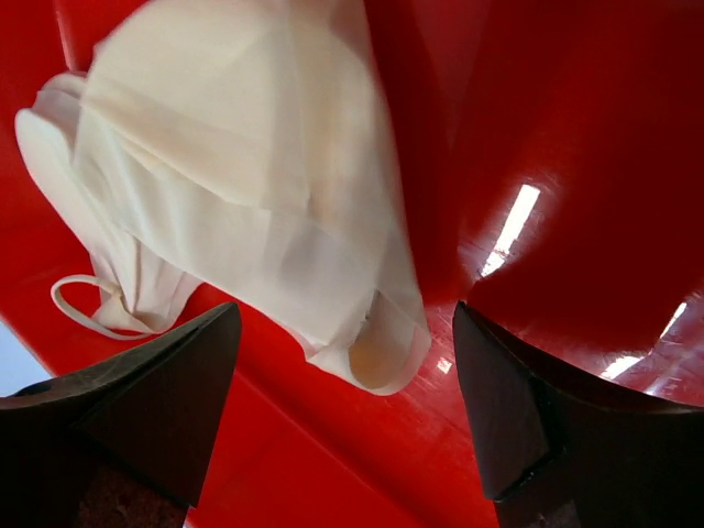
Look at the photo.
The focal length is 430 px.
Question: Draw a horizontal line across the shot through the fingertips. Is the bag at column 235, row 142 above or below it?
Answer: above

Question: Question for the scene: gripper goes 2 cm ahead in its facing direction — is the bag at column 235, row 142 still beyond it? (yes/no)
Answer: yes

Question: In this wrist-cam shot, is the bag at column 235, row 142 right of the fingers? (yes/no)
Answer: no

